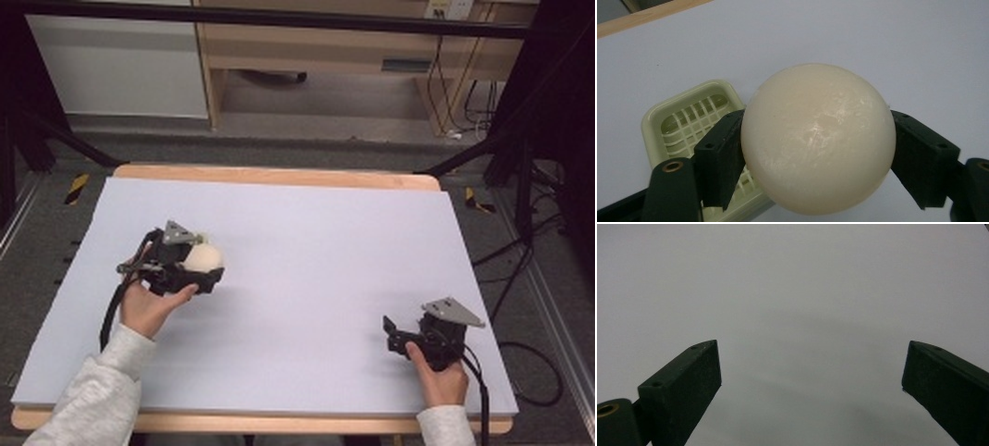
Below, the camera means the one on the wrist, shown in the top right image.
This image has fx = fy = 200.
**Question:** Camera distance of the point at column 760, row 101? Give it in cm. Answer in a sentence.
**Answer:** From the viewpoint of this photo, the point at column 760, row 101 is 8.2 cm away.

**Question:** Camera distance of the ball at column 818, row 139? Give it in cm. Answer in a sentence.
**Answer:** From the viewpoint of this photo, the ball at column 818, row 139 is 6.9 cm away.

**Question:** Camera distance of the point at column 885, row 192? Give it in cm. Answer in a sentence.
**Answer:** From the viewpoint of this photo, the point at column 885, row 192 is 17.5 cm away.

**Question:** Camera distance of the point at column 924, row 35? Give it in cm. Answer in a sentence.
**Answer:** From the viewpoint of this photo, the point at column 924, row 35 is 27.2 cm away.

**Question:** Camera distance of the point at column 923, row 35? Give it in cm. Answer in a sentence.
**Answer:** From the viewpoint of this photo, the point at column 923, row 35 is 27.2 cm away.

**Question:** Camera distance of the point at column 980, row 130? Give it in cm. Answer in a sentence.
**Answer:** From the viewpoint of this photo, the point at column 980, row 130 is 20.5 cm away.

